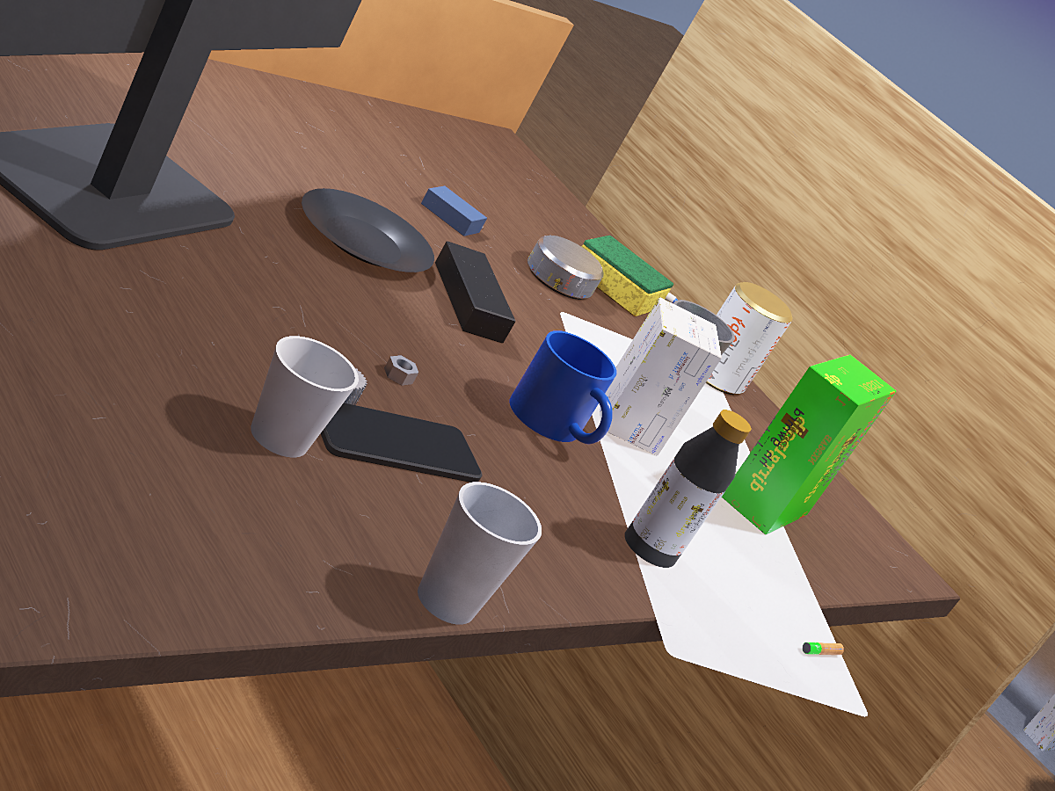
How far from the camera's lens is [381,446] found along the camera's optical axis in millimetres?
1283

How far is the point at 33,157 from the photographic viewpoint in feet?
4.576

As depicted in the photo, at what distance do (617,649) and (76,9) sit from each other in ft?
4.377

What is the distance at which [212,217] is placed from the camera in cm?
147.0

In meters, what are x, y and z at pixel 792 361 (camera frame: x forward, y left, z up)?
(2.076, -0.354, 0.045)

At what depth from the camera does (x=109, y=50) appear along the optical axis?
1.310 metres

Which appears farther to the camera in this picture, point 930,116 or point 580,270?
point 930,116

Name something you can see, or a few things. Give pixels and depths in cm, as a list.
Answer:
- mug [565,389]: 143.3 cm
- bottle [687,491]: 132.4 cm

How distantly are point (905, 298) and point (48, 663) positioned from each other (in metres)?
1.313

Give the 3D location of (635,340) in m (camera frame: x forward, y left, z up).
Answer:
(1.549, -0.107, 0.055)

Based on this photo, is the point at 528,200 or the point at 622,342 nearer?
the point at 622,342

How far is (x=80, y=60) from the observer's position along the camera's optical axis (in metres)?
1.643

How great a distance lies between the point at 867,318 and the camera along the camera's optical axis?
199.4 cm

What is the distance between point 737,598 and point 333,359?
1.398ft

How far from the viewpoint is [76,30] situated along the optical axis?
1.258 m

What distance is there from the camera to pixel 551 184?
6.725ft

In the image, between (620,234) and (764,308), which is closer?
(764,308)

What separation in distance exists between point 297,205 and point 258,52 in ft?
1.093
